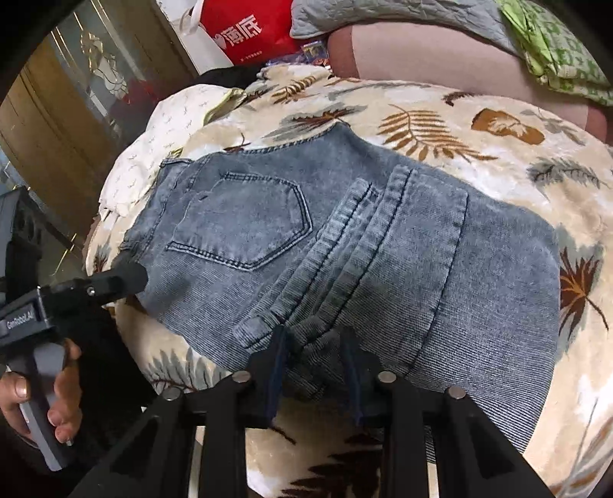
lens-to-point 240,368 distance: 0.128m
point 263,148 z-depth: 0.272m
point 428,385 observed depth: 0.107m
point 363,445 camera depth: 0.108m
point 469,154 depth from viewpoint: 0.200m
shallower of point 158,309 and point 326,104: Point 158,309
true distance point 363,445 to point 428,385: 0.053m
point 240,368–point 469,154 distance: 0.302m
